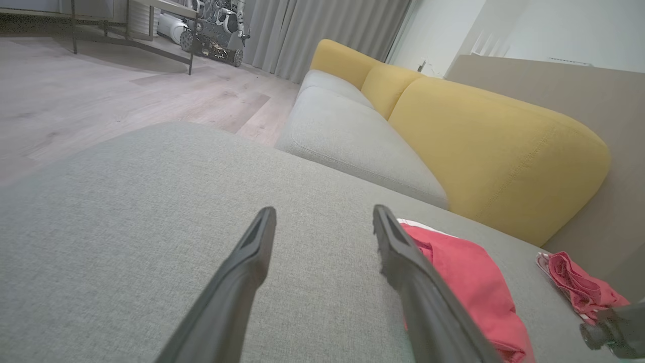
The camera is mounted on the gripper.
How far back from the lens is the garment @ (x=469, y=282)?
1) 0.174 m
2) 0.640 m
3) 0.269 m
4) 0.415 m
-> 3) 0.269 m
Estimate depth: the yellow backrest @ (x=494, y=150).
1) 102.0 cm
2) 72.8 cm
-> 2) 72.8 cm
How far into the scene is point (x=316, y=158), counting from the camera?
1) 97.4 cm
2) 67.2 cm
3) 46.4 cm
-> 2) 67.2 cm
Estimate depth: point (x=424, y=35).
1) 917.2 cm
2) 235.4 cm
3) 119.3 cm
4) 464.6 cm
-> 2) 235.4 cm
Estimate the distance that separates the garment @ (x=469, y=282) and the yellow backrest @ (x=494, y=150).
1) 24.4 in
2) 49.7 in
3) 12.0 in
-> 1) 24.4 in
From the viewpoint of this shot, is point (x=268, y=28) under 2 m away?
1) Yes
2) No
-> 2) No
